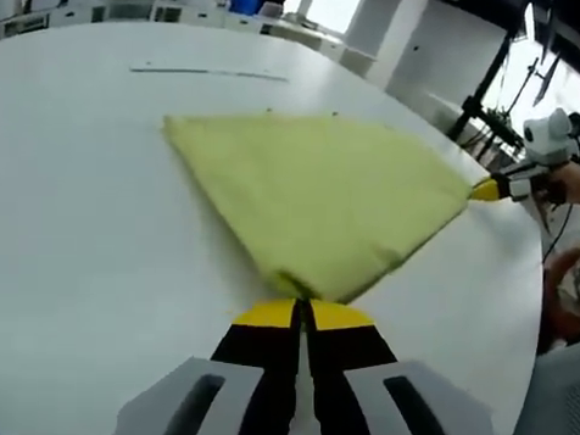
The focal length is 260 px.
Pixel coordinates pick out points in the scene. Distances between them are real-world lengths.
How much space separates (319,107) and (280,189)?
0.243 meters

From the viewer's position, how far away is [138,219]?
0.137 meters

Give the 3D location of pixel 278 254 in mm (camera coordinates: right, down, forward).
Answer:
(-7, 21, 149)

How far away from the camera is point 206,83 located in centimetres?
31.1

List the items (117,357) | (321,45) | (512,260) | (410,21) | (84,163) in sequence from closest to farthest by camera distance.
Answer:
(117,357) → (84,163) → (512,260) → (321,45) → (410,21)

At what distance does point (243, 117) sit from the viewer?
0.260 metres

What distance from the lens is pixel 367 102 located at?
0.517 m

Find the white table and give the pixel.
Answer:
(49,234)

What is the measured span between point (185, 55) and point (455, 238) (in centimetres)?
51.1

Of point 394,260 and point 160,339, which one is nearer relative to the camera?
point 160,339

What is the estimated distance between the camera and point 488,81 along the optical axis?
59.4cm

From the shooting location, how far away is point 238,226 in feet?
0.504

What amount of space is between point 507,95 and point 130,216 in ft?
16.365

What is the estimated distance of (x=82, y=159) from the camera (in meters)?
0.147

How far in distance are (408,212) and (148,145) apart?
24.7 centimetres

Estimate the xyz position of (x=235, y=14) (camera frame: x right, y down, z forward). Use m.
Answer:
(-0.520, -1.796, 1.753)

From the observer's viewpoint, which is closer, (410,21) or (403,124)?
(403,124)

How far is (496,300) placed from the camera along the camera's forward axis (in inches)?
7.39

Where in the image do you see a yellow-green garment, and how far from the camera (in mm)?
(322, 202), 197 mm
